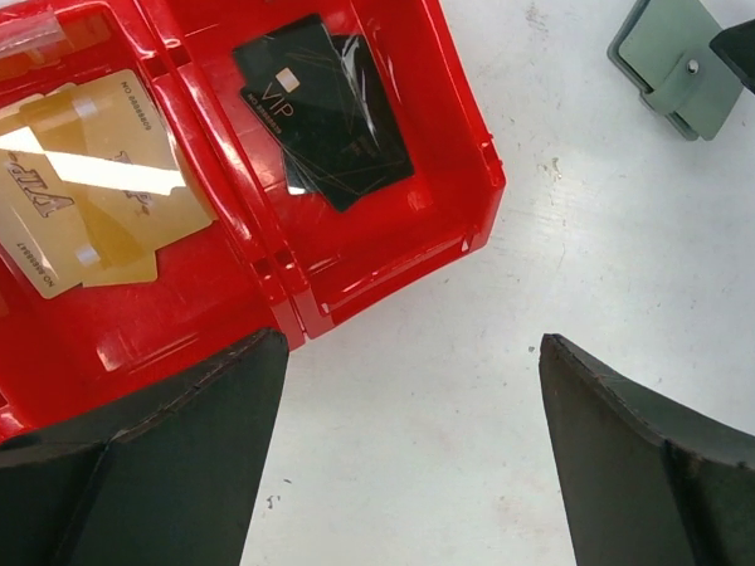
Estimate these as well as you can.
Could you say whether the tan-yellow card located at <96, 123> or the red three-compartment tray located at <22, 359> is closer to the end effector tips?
the red three-compartment tray
